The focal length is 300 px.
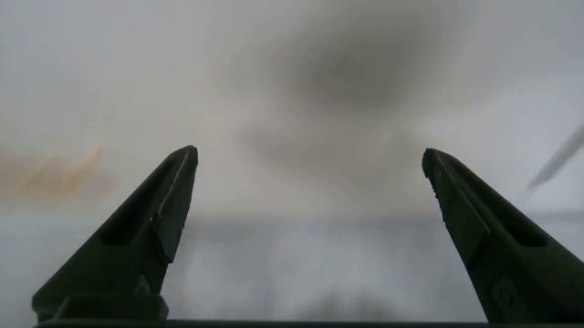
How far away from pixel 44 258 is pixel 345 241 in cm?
65.8

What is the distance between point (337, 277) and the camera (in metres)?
0.73

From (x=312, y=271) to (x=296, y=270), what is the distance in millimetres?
49

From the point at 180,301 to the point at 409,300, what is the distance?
658 millimetres

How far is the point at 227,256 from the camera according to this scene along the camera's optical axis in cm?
93.6

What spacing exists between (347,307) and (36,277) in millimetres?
671

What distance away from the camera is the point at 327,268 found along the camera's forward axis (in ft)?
2.46

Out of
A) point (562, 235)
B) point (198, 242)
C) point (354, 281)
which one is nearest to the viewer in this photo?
point (562, 235)

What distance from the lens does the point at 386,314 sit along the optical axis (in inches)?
25.62

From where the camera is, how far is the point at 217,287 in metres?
0.91

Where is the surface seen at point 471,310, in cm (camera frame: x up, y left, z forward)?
(-28.6, -35.0, 57.8)

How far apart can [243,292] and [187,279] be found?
0.19m

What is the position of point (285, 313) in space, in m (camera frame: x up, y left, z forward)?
(-0.391, 0.014, 0.775)

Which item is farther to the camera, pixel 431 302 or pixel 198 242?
pixel 198 242

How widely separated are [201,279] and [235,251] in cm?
15.1

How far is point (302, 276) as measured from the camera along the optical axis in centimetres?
77.9

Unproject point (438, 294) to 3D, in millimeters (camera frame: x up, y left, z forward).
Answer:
(-270, -302, 611)

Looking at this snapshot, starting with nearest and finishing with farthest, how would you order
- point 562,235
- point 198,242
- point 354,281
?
point 562,235
point 354,281
point 198,242

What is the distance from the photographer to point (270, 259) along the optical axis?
0.85 m

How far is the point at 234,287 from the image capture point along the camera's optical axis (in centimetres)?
89.4

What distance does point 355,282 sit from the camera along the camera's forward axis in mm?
703

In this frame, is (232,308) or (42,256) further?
(232,308)
